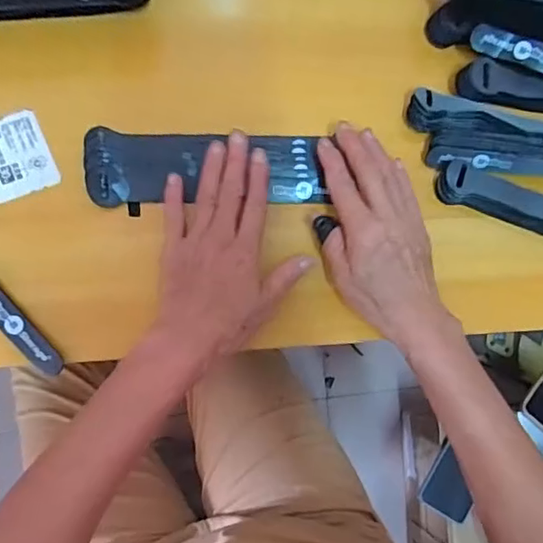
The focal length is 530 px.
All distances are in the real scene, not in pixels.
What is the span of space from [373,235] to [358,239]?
0.01 meters

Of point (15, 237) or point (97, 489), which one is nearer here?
point (97, 489)

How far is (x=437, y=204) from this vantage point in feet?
1.45

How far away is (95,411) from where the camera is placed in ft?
1.03

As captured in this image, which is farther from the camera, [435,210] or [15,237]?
[435,210]

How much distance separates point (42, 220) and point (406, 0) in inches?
13.48

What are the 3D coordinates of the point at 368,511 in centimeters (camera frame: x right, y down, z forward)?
(9.5, 23.3, 48.2)

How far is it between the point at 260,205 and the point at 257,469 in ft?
0.84

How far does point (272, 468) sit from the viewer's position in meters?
0.49

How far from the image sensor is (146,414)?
319 mm

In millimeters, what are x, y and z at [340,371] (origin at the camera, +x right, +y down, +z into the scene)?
(121, 175, 894)

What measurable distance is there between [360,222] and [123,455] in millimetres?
222

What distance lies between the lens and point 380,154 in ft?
1.32

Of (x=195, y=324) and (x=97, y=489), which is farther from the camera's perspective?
(x=195, y=324)

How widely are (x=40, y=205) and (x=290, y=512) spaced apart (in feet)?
1.12

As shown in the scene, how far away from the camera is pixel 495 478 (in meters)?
0.33

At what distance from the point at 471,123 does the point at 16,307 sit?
368 millimetres

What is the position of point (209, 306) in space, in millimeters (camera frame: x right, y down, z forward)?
(-41, 25, 355)

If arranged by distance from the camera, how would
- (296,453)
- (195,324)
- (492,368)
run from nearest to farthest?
(195,324) → (296,453) → (492,368)

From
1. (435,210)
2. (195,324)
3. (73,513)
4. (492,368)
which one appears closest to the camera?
(73,513)

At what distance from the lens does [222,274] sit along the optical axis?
373mm

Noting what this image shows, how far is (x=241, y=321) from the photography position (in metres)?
0.36

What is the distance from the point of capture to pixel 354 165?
1.284 ft
